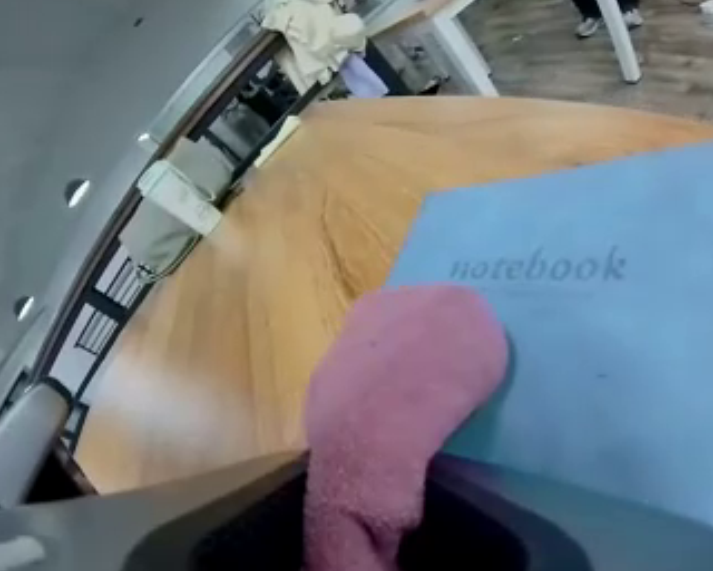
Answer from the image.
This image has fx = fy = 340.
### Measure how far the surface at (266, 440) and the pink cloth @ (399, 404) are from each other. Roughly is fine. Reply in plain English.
The 3D distance between the surface at (266, 440) and the pink cloth @ (399, 404) comes to 137 millimeters.

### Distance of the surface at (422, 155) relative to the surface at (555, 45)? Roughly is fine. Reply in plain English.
In the real scene, the surface at (555, 45) and the surface at (422, 155) are separated by 2267 millimeters, point to point.

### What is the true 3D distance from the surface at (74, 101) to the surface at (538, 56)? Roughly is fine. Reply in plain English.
Measured point to point, the surface at (74, 101) and the surface at (538, 56) are 5601 millimeters apart.

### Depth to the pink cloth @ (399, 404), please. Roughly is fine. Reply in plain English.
The pink cloth @ (399, 404) sits 87 millimeters from the camera.

